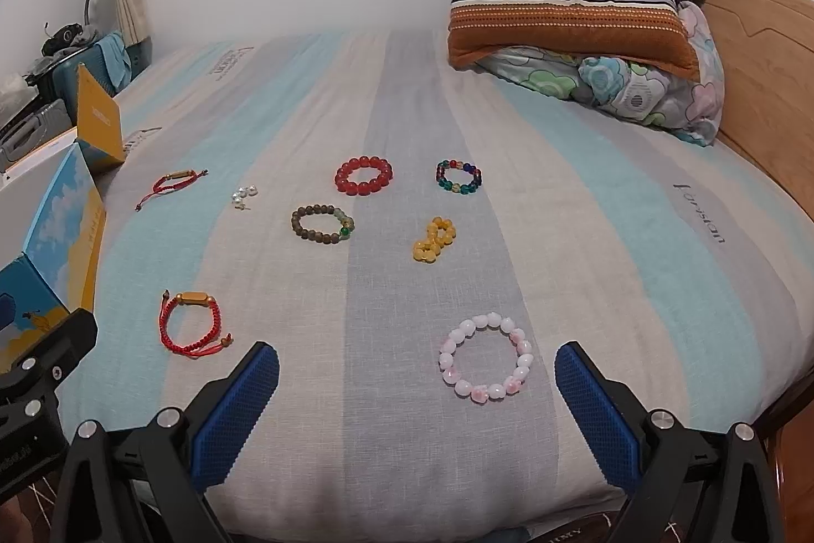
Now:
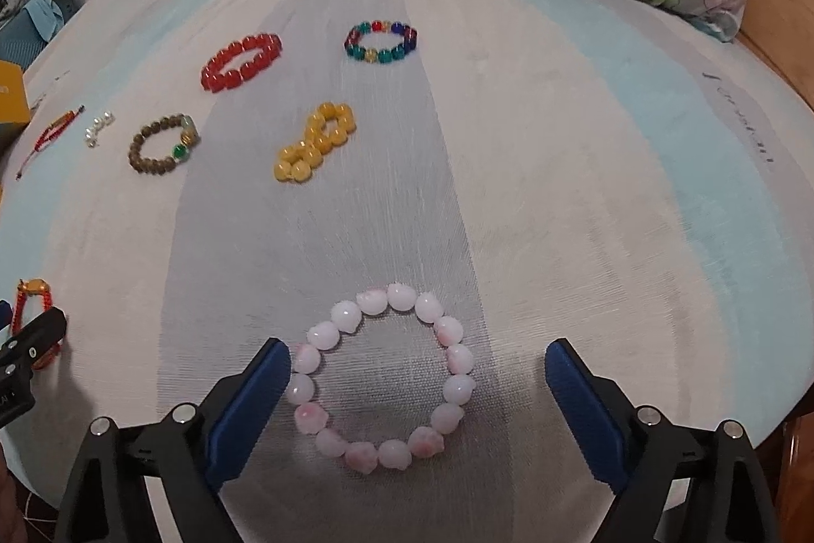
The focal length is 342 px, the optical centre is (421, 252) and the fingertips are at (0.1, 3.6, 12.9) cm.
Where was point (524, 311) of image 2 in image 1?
[552, 330]
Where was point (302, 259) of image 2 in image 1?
[437, 300]
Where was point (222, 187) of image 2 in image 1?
[379, 258]
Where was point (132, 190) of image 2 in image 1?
[299, 249]
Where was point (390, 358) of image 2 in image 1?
[488, 349]
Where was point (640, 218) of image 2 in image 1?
[615, 285]
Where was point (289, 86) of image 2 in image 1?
[405, 200]
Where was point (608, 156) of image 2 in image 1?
[597, 252]
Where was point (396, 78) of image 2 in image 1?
[473, 204]
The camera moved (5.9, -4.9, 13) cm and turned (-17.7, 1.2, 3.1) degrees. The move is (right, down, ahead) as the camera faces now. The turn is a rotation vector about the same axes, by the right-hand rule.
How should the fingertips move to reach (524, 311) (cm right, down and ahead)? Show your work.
Match in image 1: (552, 330)
Lens distortion: too large to triangulate
Depth by eye: about 13.6 cm
Right of the camera: about 4.3 cm
Down from the camera: about 2.5 cm
From the fingertips = (right, down, depth) - fingertips = (4.3, 2.5, 13.6) - (0.1, 3.6, 12.9) = (4.2, -1.1, 0.7) cm
Between the fingers? maybe
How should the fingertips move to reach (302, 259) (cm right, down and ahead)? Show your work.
Match in image 1: (437, 300)
Lens distortion: small
Corrected for the turn = (437, 300) rotated by (17.7, -1.2, -3.1) degrees = (430, 193)
Shift in x = 430 - 302 = 128 px
Pixels from centre = 430 - 421 = 9 px
Depth = (focal length * move right - pixels from centre * move ahead) / shift = (342 * 5.9 - 9 * 13) / 128 = (2017.8 - 117) / 128 = 1900.8 / 128 = 14.8 cm
Right of the camera: about -5.4 cm
Down from the camera: about 0.3 cm
From the fingertips = (right, down, depth) - fingertips = (-5.4, 0.3, 14.8) - (0.1, 3.6, 12.9) = (-5.5, -3.3, 1.9) cm
Between the fingers? no
